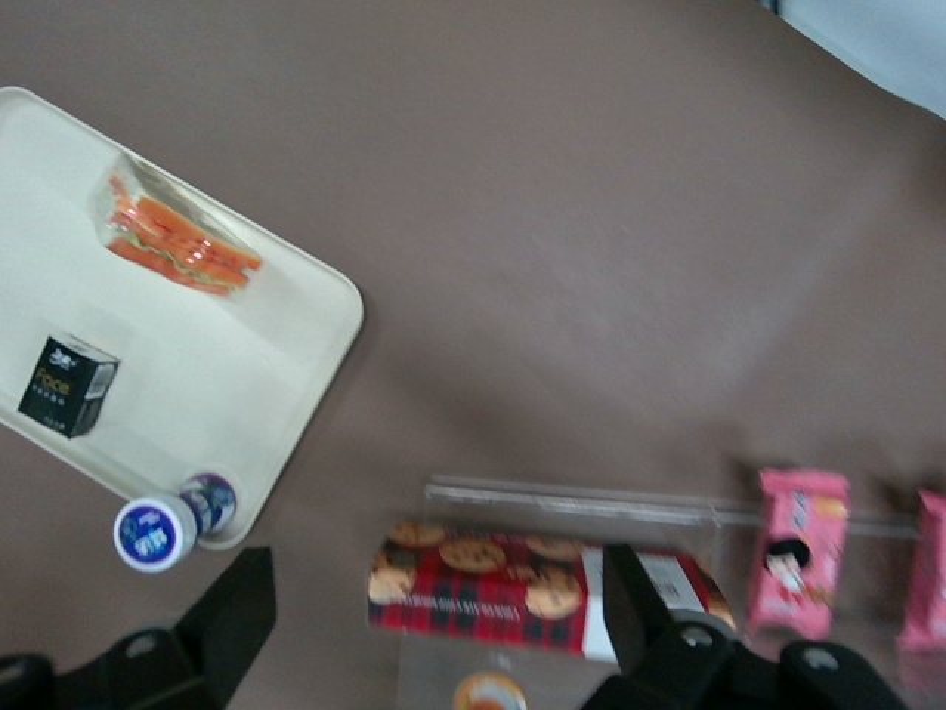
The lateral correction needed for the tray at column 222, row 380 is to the left.
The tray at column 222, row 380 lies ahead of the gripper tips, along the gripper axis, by 34 centimetres.
